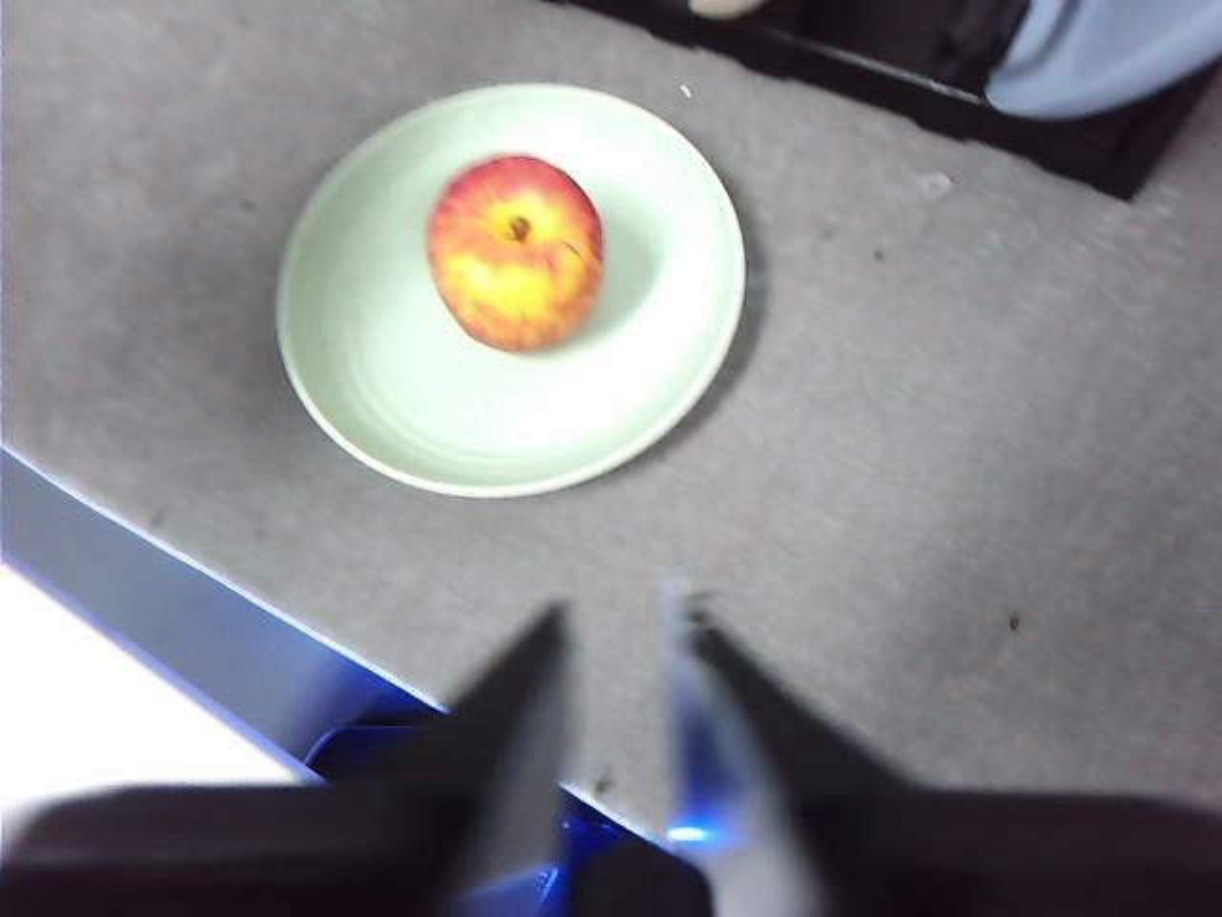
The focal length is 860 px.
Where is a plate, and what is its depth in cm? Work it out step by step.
Pixel: (421, 402)
Opposite edges: (277, 286), (743, 286)
Size in the image = 743 − 277 = 466 px
True size ≈ 19.9 cm
Distance from the camera = focal length × true size ÷ size in the image = 860 × 19.9 ÷ 466 = 36.7 cm
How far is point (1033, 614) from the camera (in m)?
0.323
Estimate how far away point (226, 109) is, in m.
0.445
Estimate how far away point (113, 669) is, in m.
0.348
